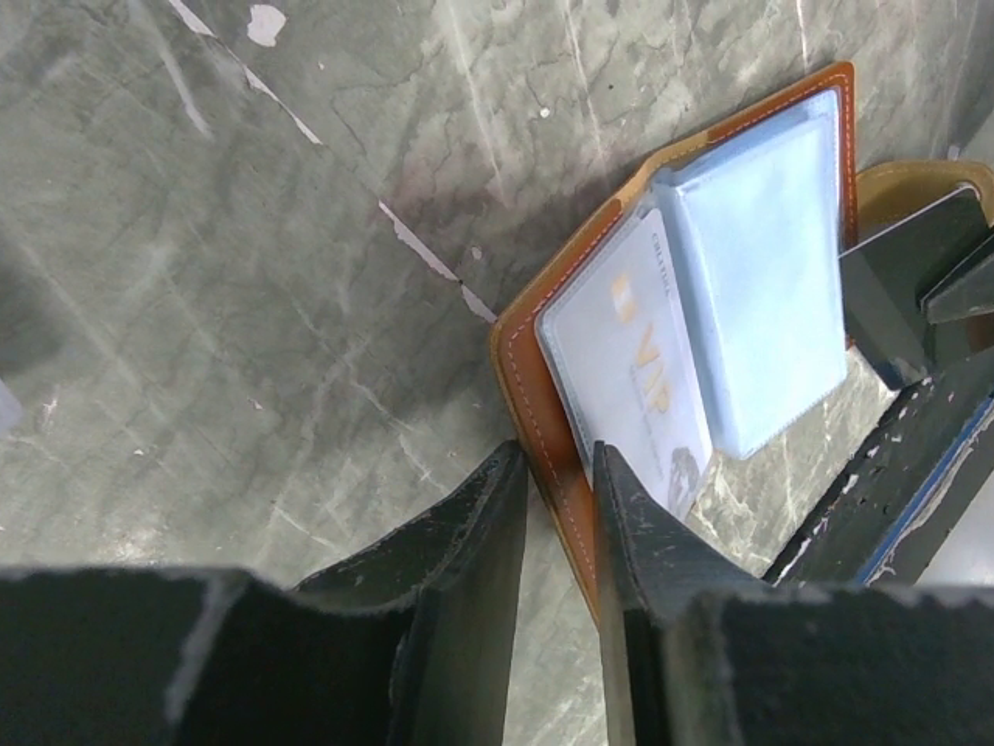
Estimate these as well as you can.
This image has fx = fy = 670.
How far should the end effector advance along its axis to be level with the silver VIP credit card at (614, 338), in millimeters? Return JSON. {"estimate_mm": 23}
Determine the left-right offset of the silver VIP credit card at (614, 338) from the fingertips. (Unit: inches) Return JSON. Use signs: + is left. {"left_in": -0.5}
